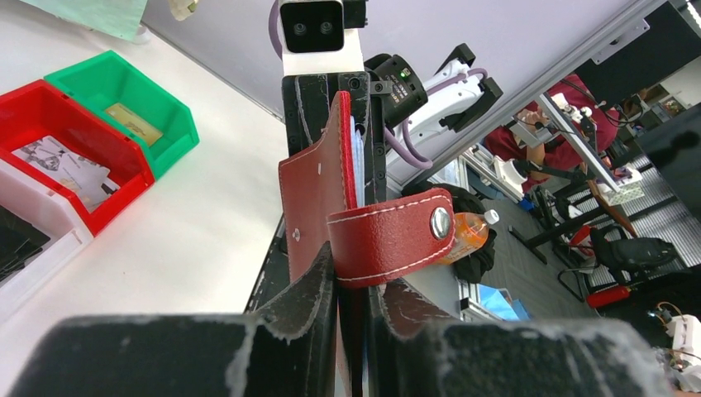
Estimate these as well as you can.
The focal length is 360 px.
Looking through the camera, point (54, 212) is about sixteen inches away.
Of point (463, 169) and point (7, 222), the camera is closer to point (7, 222).
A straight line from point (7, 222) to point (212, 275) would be ten inches long.
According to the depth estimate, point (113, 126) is nineteen inches from the camera.
